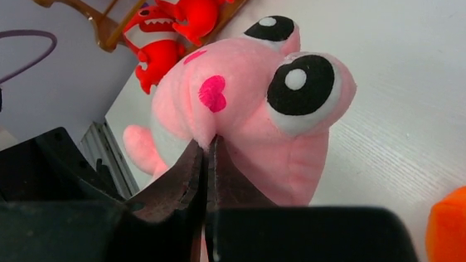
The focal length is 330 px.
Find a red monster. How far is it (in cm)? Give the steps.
Position in the image: (149, 34)
Edge pixels: (136, 54), (177, 38)
Span in the image = √((177 - 136)² + (54 - 38)²) = 44 px
Real span ≈ 9.1 cm
Depth = focal length · real span / span in the image = 330 · 9.1 / 44 = 68.2 cm
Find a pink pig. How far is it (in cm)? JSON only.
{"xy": [258, 92], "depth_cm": 14.8}
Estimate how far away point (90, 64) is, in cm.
85.3
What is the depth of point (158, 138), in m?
0.167
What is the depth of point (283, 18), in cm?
19.4
